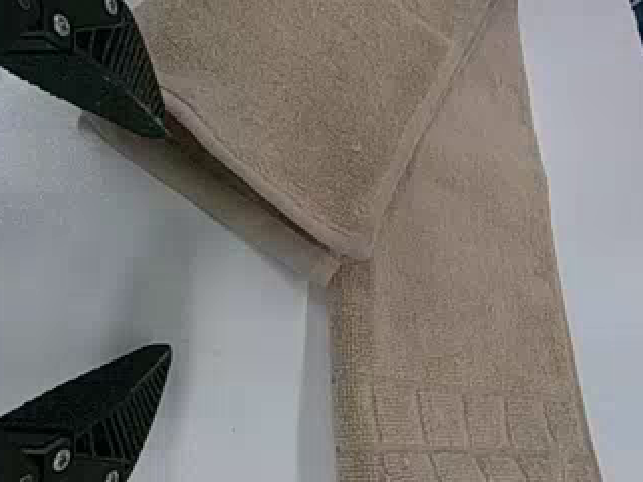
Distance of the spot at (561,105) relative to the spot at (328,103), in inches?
~9 in

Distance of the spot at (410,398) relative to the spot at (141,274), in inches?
~5 in

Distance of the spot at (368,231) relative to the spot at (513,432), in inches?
~5 in

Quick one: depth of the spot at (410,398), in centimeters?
~21 cm

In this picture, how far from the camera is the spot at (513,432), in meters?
~0.22 m

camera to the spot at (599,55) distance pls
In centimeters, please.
~42 cm

